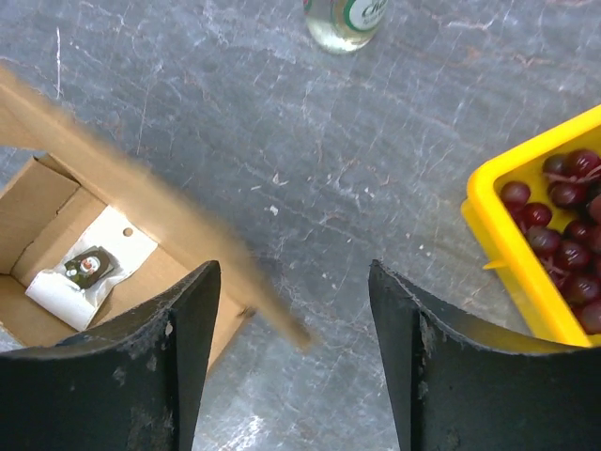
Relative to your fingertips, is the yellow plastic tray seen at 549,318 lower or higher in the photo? lower
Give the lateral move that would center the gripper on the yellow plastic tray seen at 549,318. 5.9 inches right
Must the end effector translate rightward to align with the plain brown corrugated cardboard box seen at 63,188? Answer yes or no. no
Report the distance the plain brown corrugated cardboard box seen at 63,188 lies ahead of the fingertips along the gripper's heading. 4.7 inches
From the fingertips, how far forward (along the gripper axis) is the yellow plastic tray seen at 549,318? 0.4 inches
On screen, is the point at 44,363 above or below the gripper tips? below
